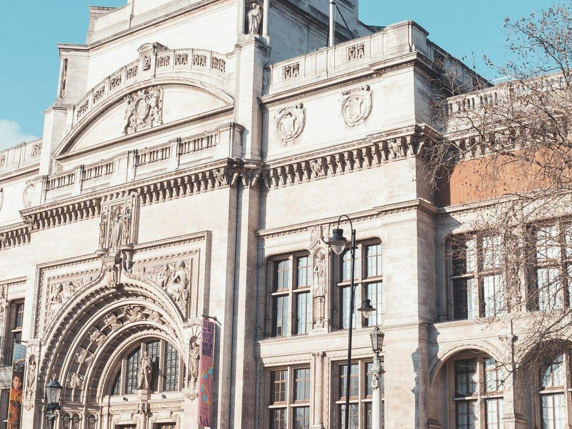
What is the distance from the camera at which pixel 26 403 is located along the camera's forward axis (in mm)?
47642

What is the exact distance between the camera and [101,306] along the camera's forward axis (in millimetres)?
46445

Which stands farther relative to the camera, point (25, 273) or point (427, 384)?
point (25, 273)

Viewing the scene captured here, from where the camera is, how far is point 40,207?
163 ft

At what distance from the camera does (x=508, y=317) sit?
35.0m

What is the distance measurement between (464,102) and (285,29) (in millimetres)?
13271

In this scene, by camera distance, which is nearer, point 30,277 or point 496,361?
point 496,361

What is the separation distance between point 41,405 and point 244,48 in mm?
18726

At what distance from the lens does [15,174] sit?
54.2 metres

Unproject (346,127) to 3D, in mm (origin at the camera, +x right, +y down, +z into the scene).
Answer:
(2392, -3430, 40196)

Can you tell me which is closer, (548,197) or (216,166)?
(548,197)

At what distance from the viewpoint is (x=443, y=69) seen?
129ft

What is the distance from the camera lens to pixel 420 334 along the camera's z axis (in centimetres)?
3624

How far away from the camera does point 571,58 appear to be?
25.4 m

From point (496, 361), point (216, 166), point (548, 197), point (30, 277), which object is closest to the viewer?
point (548, 197)

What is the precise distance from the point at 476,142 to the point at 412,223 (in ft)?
15.2

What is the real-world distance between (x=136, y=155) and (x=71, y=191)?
473 centimetres

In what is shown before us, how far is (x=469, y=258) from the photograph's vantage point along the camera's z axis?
122 feet

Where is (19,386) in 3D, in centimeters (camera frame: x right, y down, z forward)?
(-1263, 811, 4892)

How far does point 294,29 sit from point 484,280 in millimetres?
17954

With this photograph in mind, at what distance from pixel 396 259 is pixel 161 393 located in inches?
519

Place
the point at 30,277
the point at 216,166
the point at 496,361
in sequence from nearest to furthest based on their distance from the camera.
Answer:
the point at 496,361 → the point at 216,166 → the point at 30,277

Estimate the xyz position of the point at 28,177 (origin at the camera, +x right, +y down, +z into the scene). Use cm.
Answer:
(-1359, -199, 5379)
